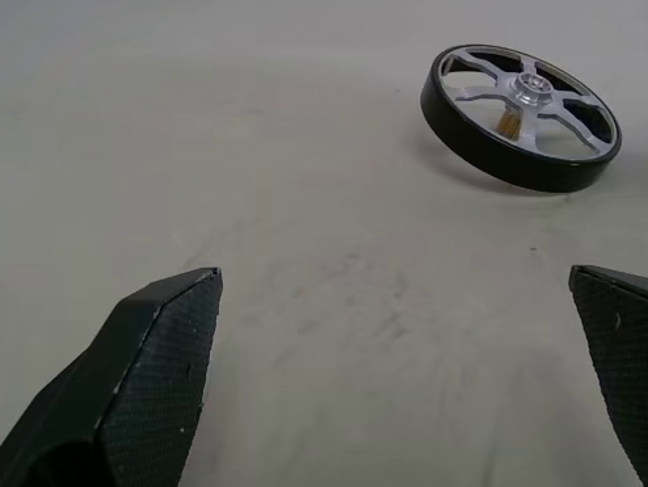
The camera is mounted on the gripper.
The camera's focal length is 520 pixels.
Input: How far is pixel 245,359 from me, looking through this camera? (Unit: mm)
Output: around 131mm
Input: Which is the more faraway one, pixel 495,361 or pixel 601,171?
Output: pixel 601,171
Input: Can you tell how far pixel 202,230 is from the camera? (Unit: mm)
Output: around 175mm
